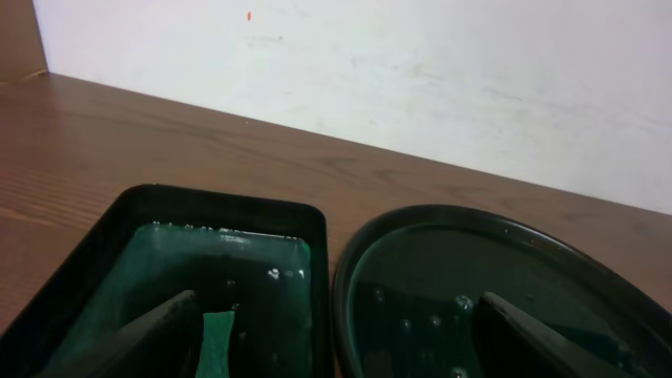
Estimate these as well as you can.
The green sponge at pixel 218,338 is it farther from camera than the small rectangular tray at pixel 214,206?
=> No
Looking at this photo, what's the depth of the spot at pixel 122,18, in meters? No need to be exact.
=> 0.55
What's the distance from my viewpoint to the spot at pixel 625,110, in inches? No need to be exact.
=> 22
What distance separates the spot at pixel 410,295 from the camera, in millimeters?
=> 322
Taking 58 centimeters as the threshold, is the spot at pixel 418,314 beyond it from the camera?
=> No
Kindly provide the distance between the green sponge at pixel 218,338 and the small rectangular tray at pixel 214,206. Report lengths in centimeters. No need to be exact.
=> 13
